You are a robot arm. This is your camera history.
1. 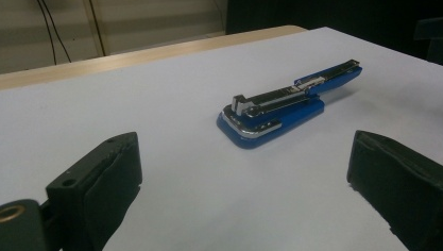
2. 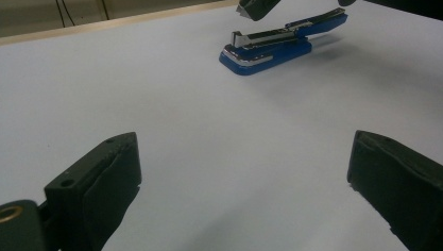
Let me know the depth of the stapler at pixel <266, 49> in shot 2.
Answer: Roughly 29.3 cm.
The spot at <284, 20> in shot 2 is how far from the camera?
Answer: 41.9 cm, roughly.
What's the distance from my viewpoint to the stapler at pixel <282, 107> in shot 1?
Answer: That's 25.6 cm.
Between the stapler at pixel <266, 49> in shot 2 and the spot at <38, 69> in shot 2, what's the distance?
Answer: Roughly 27.7 cm.
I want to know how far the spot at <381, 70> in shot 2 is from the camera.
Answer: 30.3 cm from the camera.
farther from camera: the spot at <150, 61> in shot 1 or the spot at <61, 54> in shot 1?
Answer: The spot at <61, 54> in shot 1 is further.
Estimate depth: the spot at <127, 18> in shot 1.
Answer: The depth is 132.1 cm.
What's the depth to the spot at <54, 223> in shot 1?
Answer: Around 5.8 cm.
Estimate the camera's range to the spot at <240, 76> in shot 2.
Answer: About 27.8 cm.
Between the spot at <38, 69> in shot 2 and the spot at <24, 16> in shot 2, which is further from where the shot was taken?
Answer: The spot at <24, 16> in shot 2, by depth.
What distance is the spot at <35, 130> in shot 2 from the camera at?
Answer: 20.2 cm.
